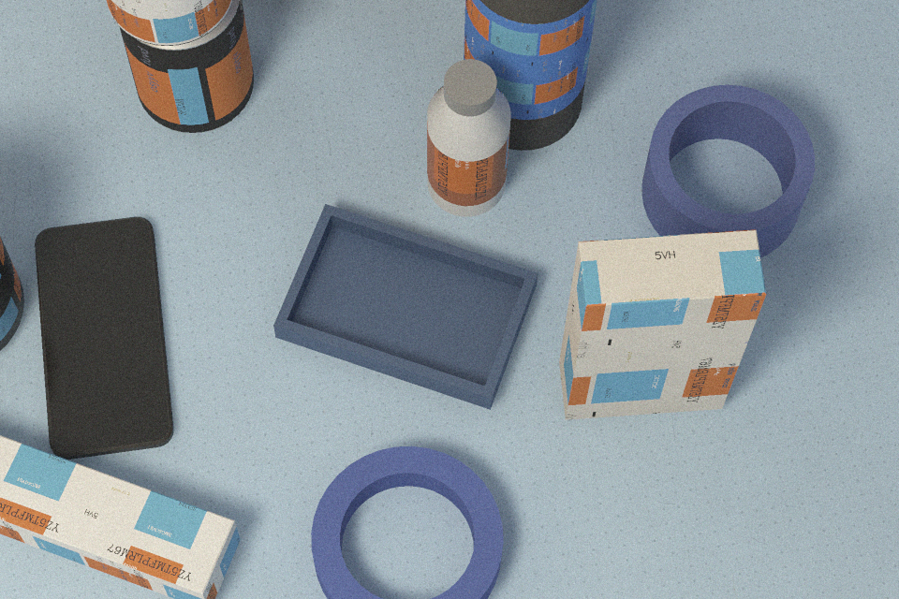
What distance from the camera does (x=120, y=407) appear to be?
1164 mm

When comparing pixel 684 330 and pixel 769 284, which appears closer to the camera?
pixel 684 330

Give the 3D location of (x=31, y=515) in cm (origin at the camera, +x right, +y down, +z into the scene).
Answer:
(-23.3, 12.0, 110.6)

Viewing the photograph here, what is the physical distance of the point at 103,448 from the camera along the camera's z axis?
1.154 m

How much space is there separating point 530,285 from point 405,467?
13.8 centimetres

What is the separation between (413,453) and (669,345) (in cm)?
16.5

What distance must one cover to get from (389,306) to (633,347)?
0.606 feet

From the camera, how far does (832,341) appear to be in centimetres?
119.4

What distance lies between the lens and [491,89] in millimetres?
1120

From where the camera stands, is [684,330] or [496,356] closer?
[684,330]

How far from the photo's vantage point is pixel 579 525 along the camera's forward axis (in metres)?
1.147

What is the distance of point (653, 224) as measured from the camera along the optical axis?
48.07 inches

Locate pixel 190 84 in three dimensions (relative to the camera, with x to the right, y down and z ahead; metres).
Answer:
(-0.155, -0.128, 1.187)

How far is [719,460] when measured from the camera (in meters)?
1.163

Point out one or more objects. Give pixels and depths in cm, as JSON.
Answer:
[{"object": "bottle", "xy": [467, 140], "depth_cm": 114.1}, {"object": "tray", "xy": [406, 306], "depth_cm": 119.7}]

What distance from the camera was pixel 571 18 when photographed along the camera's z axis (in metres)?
1.112

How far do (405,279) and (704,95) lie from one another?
0.700 ft
